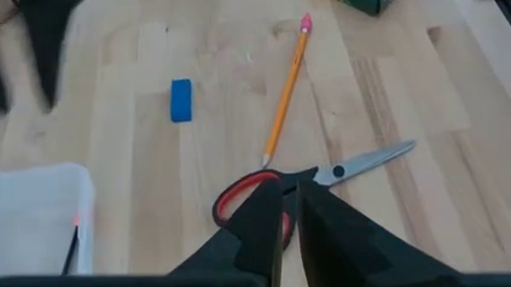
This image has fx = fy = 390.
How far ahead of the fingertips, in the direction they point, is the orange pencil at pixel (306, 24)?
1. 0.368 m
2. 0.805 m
1
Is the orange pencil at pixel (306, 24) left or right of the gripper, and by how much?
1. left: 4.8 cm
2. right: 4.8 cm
2
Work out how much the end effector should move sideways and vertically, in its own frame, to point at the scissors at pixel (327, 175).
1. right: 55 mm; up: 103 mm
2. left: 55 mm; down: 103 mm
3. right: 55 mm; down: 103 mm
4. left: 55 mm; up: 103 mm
3
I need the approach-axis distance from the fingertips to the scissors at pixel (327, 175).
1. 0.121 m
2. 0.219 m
2
